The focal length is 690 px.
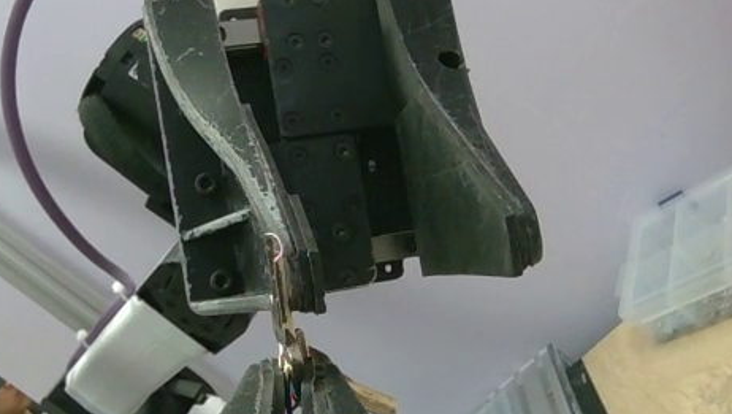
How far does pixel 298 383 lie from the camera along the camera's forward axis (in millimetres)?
118

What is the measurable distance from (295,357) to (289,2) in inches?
5.12

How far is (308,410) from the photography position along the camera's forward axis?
0.105 m

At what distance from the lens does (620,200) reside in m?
0.693

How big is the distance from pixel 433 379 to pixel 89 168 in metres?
0.443

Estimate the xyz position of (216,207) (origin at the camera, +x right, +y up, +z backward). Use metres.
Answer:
(-0.045, 0.000, -0.201)

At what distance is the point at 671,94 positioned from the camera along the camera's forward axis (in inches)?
25.74

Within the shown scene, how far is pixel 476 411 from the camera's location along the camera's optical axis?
789mm

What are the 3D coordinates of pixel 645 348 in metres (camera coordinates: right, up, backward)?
(0.248, -0.127, -0.632)

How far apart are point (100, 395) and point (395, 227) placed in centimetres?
34.5

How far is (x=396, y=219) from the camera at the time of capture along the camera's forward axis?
0.225 metres

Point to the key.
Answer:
[287,321]

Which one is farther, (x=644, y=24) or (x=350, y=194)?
(x=644, y=24)

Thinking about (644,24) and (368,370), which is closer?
(644,24)

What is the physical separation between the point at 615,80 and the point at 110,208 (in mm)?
520

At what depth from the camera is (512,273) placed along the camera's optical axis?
0.149 meters

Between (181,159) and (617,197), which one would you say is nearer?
(181,159)

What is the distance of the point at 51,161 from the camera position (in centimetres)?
70.8
